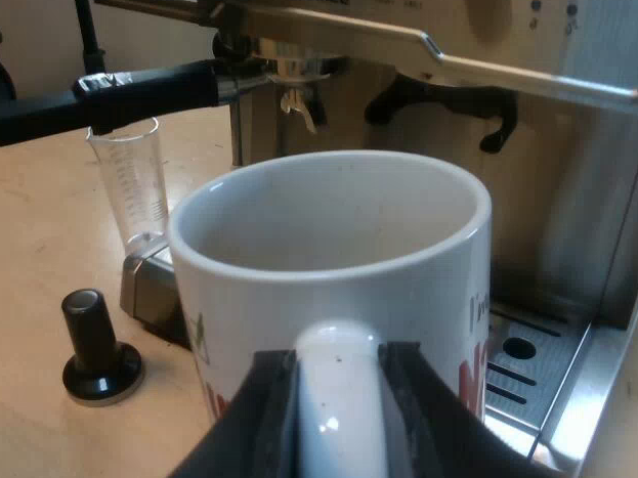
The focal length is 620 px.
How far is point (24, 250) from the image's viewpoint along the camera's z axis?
550mm

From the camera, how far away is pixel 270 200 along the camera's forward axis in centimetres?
18.8

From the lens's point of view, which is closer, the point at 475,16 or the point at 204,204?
the point at 204,204

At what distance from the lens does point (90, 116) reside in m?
0.324

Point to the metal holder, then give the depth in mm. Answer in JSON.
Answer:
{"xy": [291, 70], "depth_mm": 352}

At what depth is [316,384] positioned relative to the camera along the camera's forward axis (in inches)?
4.15

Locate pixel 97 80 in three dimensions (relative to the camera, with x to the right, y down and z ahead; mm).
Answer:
(-115, -82, 332)

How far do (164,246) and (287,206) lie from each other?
11.34 inches

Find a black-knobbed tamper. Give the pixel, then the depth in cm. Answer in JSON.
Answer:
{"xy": [95, 345], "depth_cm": 39.2}

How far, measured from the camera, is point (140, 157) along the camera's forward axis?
1.600ft

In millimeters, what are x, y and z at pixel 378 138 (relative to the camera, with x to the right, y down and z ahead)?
(37, -62, 386)

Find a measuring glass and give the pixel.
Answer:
(132, 186)

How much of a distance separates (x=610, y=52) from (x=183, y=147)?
56.4 centimetres

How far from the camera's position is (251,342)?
13.6cm

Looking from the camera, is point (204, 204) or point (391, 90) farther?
point (391, 90)

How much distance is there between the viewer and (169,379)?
0.421 meters

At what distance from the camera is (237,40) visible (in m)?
0.344

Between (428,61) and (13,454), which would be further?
(13,454)

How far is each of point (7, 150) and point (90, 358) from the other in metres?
0.415

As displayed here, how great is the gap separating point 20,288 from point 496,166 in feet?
1.231
